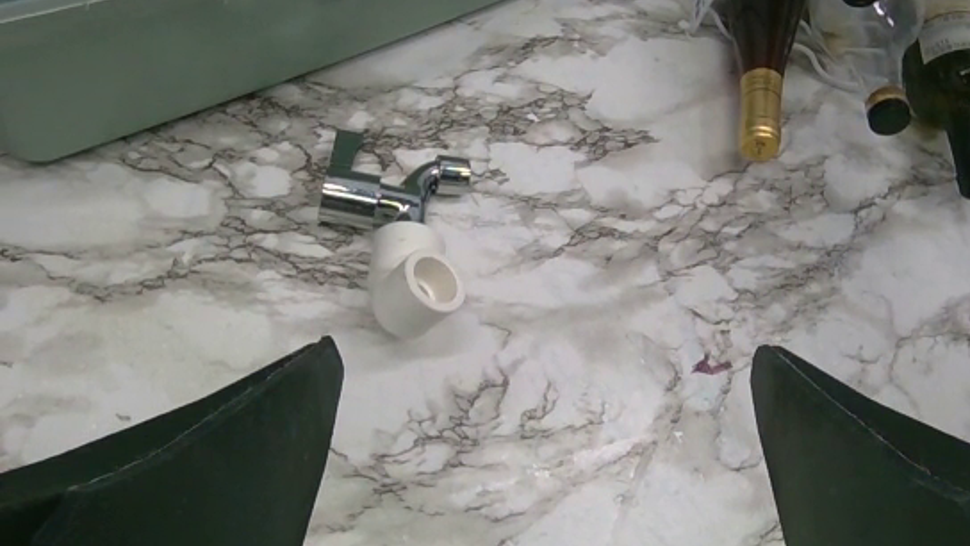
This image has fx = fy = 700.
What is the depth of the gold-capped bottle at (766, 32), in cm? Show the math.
Actual span ≈ 5.3 cm
Edge pixels: (726, 25), (793, 37)
Apparent span = √((793 − 726)² + (37 − 25)²) = 68 px
Distance from the camera = focal length × actual span ÷ apparent span = 700 × 5.3 ÷ 68 = 54.6 cm
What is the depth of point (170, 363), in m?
0.320
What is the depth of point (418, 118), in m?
0.435
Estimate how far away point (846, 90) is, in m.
0.606
